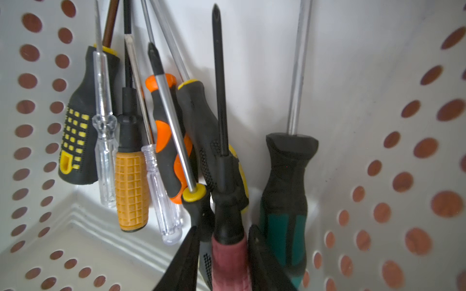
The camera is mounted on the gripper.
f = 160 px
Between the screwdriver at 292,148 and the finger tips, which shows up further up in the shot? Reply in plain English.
In the shot, the screwdriver at 292,148 appears further up.

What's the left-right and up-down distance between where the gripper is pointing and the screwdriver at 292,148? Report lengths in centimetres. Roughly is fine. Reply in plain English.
To point right at the screwdriver at 292,148, I need to shift 4 cm to the right and 5 cm up.

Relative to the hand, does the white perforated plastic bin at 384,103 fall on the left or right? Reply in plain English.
With the gripper as reference, the white perforated plastic bin sits to the right.

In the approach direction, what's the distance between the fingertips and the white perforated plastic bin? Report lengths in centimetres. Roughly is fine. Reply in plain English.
The approach-axis offset between the TCP and the white perforated plastic bin is 3 cm.

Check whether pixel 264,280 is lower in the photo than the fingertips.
Yes.

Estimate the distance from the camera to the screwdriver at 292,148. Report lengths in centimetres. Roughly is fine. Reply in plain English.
The distance from the camera to the screwdriver at 292,148 is 9 cm.

